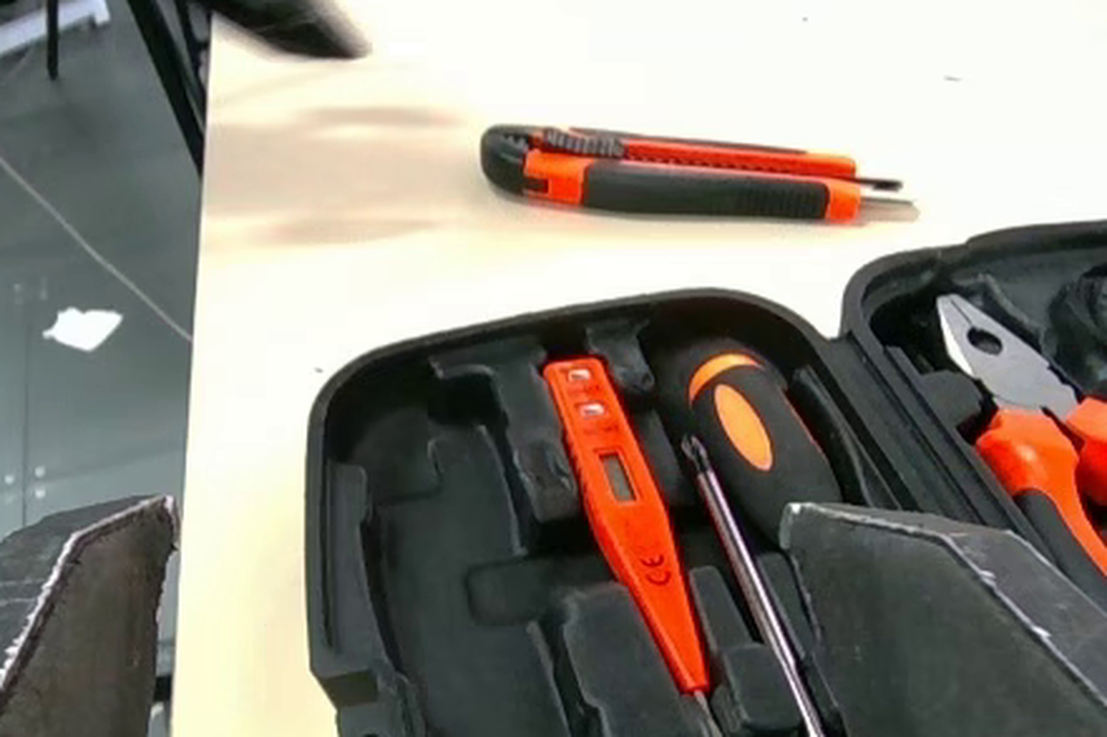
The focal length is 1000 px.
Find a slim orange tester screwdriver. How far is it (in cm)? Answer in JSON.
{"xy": [620, 494], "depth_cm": 24.8}
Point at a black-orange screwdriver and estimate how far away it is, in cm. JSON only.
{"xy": [740, 431], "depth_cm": 25.5}
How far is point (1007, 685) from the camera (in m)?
0.067
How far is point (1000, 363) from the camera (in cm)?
26.3
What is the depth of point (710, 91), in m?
0.419
